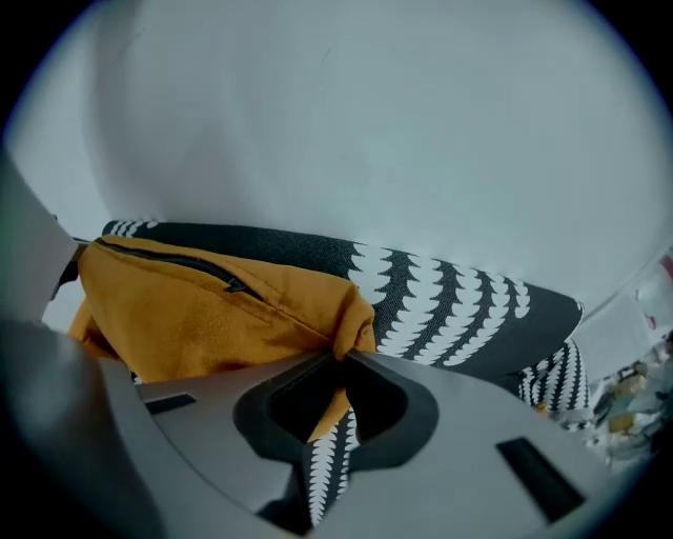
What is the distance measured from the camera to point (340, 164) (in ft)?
0.392

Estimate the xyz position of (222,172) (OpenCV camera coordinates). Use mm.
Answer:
(-125, -106, 130)

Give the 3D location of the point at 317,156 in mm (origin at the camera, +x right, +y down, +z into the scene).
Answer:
(-19, -97, 116)

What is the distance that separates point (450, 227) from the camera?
0.145 meters

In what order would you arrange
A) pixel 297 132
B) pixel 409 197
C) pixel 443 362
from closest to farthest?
pixel 297 132, pixel 409 197, pixel 443 362

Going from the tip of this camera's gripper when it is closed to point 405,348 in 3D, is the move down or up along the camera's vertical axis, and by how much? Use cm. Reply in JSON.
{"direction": "down", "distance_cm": 5.7}

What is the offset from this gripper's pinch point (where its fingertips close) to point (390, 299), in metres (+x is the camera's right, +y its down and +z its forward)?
(0.062, -0.023, 0.061)

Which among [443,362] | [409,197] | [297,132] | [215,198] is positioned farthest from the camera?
[443,362]

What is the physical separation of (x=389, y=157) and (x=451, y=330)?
0.213 m

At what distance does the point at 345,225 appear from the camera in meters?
0.164

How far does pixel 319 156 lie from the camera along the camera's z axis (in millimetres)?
116

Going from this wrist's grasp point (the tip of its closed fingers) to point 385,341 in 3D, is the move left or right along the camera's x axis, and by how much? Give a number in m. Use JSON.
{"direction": "right", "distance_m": 0.067}

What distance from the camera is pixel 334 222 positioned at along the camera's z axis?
16.3cm

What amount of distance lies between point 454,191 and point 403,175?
5.1 cm

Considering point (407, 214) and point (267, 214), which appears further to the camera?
point (267, 214)

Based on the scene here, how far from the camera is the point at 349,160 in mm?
116

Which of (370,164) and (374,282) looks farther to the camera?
(374,282)

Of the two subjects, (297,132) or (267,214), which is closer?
(297,132)

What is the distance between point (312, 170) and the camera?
0.411ft

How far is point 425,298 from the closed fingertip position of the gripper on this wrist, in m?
0.120

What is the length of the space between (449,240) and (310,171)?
0.526 ft

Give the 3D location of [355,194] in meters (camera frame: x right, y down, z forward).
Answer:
(0.014, -0.071, 0.137)

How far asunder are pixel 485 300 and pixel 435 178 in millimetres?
167

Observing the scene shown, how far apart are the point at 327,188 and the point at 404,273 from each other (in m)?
0.116

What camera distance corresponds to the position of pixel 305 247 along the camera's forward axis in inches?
6.68

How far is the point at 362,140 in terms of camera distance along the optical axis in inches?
4.03

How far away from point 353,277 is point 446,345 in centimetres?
17.9
